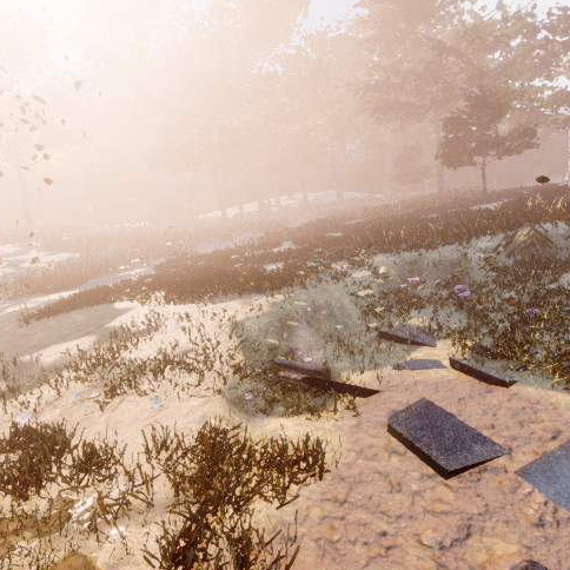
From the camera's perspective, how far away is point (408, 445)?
5.90 meters

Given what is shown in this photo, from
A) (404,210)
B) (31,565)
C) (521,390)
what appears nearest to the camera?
(31,565)

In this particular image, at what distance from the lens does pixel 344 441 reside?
6.26 meters

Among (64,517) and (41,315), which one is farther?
(41,315)

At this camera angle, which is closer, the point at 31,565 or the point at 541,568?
the point at 541,568

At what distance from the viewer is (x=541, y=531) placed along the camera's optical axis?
4377 mm

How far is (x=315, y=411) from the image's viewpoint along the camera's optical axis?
6973 millimetres

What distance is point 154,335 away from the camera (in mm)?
10997

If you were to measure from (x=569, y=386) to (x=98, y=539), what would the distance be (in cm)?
734

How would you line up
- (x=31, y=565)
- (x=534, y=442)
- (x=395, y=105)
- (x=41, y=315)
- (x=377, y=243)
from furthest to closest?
(x=395, y=105) → (x=377, y=243) → (x=41, y=315) → (x=534, y=442) → (x=31, y=565)

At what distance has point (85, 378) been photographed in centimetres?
856

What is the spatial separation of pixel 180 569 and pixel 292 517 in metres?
1.45

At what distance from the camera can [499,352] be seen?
317 inches

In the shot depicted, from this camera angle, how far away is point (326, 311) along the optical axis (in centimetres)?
1115

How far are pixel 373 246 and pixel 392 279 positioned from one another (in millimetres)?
3578

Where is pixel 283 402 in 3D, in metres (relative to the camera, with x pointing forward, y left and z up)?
(7.34, 0.07, -2.22)

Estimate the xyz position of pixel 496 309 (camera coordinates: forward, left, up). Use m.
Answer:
(10.49, -5.48, -0.61)

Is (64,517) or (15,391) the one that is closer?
(64,517)

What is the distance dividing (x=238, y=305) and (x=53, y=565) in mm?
8135

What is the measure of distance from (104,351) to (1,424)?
3.51 m

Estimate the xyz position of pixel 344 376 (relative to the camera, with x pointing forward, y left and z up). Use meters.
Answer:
(8.42, -1.24, -1.96)

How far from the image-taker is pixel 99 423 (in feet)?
24.5

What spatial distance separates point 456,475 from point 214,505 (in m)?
3.15
